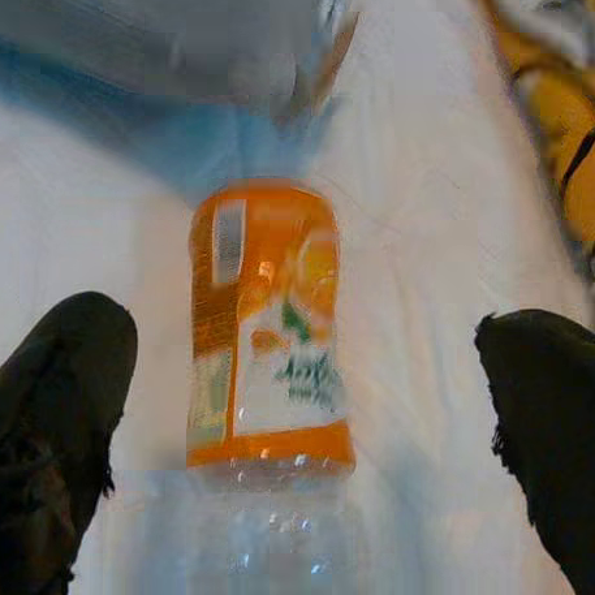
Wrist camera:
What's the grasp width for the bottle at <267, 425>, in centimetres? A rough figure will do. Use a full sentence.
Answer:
A grasp on the bottle at <267, 425> requires a jaw opening of about 5cm.
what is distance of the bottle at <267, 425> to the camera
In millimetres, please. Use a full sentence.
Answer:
Relative to the camera, the bottle at <267, 425> sits at a depth of 155mm.
